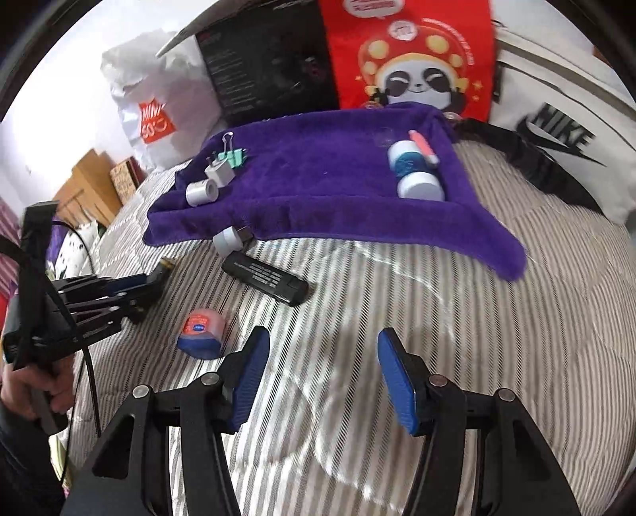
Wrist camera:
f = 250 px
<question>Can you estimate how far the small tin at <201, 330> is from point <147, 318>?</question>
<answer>97 millimetres</answer>
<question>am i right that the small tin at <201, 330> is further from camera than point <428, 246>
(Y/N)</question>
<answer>N</answer>
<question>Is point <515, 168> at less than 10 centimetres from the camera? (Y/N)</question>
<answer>N</answer>
